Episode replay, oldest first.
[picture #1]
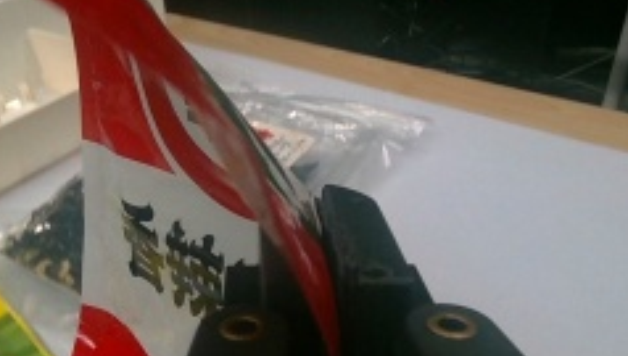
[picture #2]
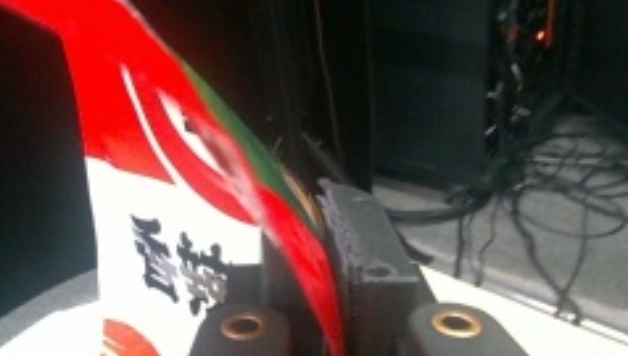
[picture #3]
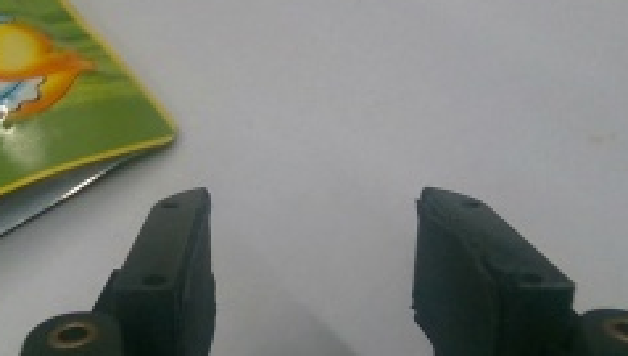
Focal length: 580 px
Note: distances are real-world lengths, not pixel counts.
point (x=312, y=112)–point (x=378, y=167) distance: 0.03 m
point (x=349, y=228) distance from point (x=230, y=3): 0.10 m
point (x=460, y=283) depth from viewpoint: 0.08 m
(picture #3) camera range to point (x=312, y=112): 0.17 m
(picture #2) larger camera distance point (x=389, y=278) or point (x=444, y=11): point (x=444, y=11)
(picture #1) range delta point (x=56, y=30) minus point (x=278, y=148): 0.09 m
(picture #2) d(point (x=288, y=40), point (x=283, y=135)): 0.23 m
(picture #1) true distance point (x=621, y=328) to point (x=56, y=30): 0.49 m
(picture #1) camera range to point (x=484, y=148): 0.41 m
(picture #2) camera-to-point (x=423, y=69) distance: 1.48 m
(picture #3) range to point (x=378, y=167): 0.16 m
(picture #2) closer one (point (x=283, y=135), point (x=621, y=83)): point (x=283, y=135)
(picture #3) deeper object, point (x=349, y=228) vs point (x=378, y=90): point (x=378, y=90)
